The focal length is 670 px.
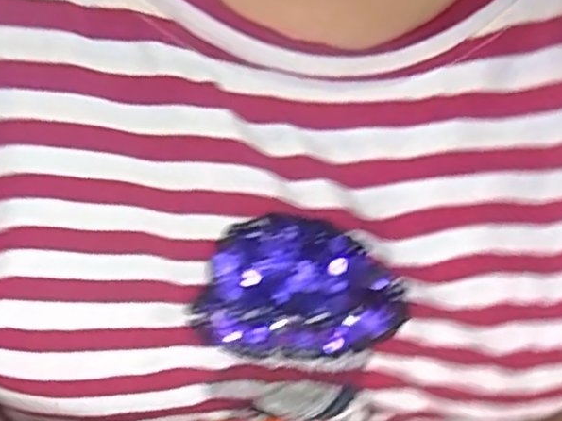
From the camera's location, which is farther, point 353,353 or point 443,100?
point 353,353

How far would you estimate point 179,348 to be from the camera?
0.760ft

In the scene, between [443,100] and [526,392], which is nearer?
[443,100]

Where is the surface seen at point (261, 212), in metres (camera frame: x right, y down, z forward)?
(-0.006, 0.001, 0.216)

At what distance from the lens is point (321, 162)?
20.2 centimetres

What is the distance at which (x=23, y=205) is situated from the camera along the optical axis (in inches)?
8.23

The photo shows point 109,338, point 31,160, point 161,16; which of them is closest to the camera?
point 161,16

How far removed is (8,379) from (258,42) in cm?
14.5

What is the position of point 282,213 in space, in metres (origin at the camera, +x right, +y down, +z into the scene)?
(0.001, 0.001, 0.216)

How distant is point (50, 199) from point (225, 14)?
0.263 feet

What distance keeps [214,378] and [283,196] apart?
2.87 inches

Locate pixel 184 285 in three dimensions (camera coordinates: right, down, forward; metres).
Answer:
(-0.032, 0.025, 0.224)

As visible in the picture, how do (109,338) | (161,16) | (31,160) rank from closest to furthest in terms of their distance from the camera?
(161,16), (31,160), (109,338)

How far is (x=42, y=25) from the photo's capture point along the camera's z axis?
0.185m

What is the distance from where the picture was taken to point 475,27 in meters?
0.181

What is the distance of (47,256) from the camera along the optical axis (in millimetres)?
217

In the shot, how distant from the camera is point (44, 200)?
0.210 meters

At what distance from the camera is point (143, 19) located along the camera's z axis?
7.22 inches

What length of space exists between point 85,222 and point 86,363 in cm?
5.1

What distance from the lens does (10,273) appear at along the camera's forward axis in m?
0.216

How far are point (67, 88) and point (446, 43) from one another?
0.109 m

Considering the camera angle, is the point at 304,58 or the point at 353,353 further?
the point at 353,353

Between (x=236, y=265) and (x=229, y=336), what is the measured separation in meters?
0.027
